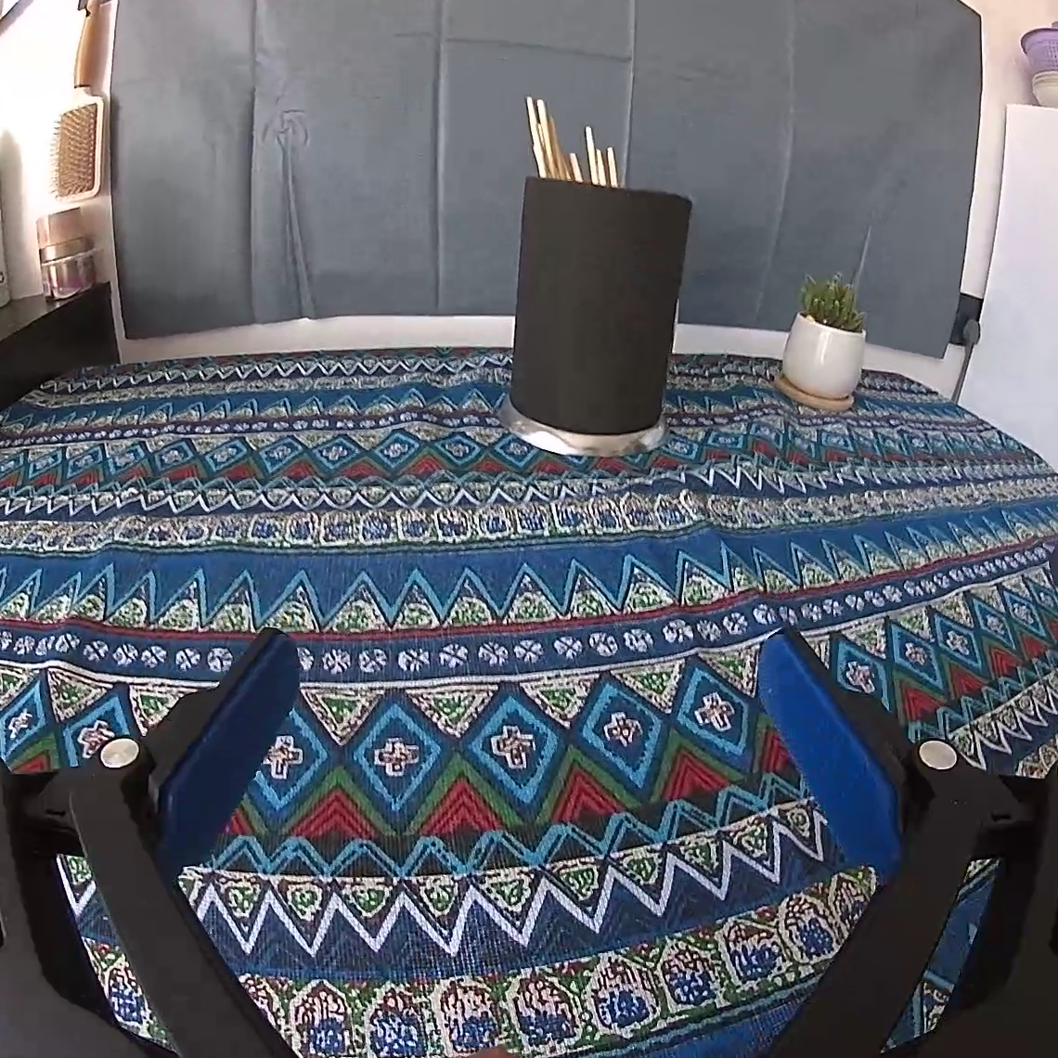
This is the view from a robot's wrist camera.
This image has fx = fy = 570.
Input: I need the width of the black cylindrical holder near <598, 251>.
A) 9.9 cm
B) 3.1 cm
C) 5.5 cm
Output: A) 9.9 cm
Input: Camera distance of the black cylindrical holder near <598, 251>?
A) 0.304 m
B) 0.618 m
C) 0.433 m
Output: A) 0.304 m
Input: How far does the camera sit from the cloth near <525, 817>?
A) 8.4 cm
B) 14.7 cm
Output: B) 14.7 cm
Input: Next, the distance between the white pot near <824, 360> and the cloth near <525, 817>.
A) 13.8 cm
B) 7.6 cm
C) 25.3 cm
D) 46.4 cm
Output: D) 46.4 cm
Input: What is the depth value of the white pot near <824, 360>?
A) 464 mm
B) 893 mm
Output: A) 464 mm
